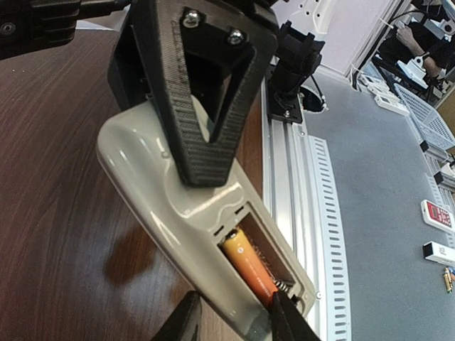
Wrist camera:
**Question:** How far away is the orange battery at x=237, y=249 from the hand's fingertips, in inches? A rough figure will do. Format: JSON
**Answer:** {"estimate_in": 1}

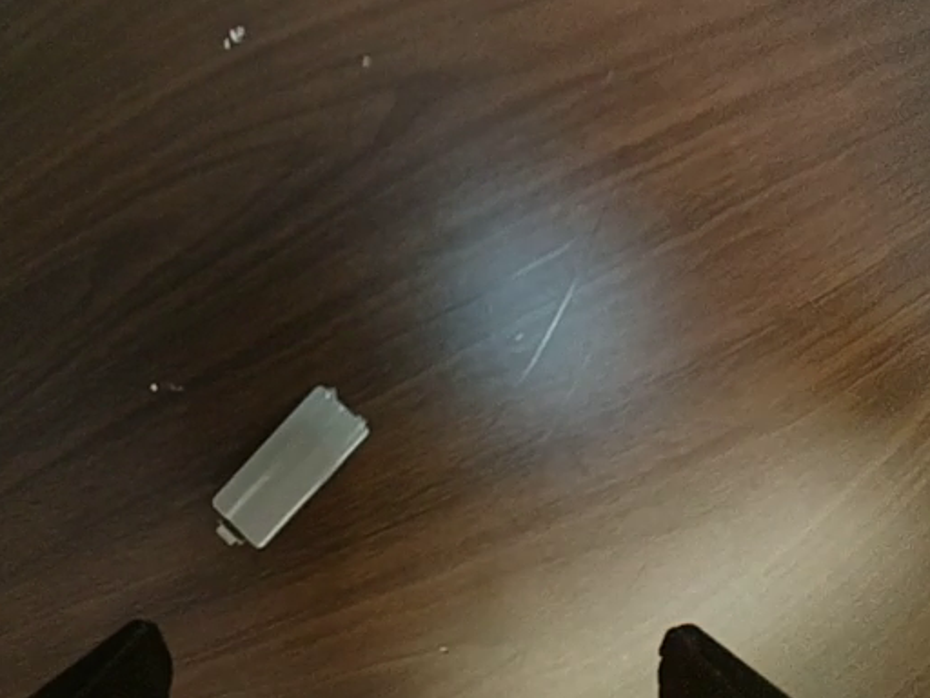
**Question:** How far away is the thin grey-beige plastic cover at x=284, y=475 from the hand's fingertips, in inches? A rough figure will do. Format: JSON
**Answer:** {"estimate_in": 5}

